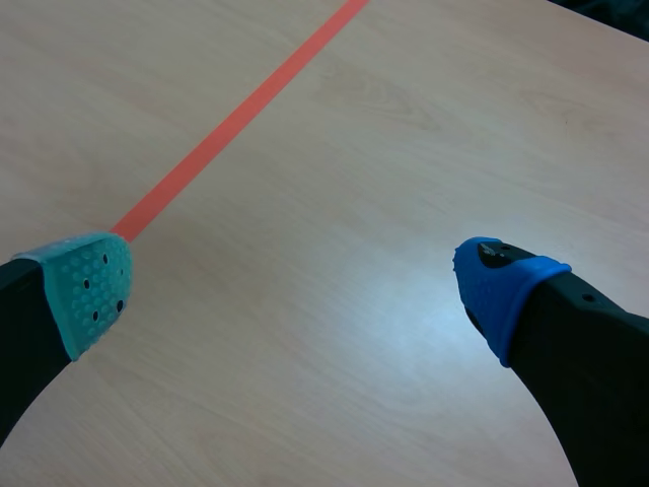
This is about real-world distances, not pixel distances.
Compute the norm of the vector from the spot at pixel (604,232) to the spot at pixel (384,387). ~0.249 m
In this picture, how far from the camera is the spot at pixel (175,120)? ~0.366 m
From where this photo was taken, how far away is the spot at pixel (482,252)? ~0.098 m
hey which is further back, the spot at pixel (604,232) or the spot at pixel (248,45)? the spot at pixel (248,45)
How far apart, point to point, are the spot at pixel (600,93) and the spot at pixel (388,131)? ~0.259 m
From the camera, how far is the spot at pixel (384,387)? ~0.277 m
